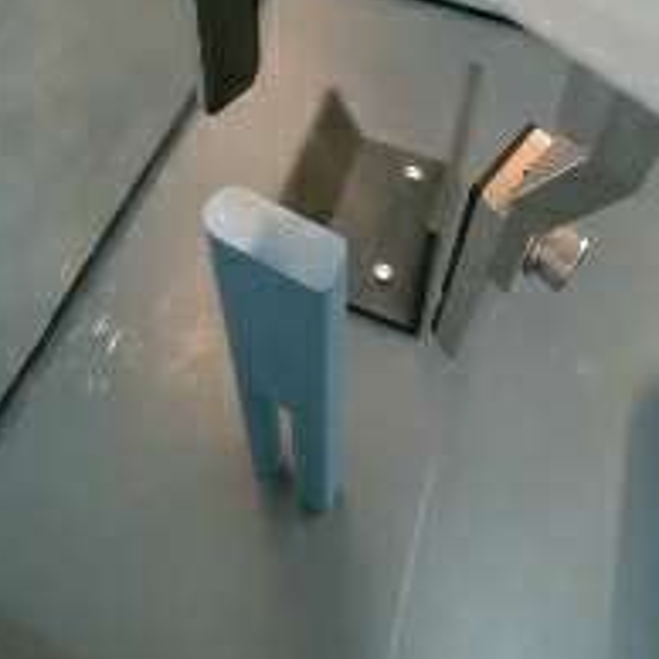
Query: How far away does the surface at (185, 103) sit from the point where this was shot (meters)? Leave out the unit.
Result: 0.432
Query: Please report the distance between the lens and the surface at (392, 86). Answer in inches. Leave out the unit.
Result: 17.9
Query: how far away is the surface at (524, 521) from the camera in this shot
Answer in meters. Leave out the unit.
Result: 0.296
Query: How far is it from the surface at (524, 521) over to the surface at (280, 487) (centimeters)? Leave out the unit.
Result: 13.3
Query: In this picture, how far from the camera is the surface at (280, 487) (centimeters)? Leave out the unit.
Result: 30.2
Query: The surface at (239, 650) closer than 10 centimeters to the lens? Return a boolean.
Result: False
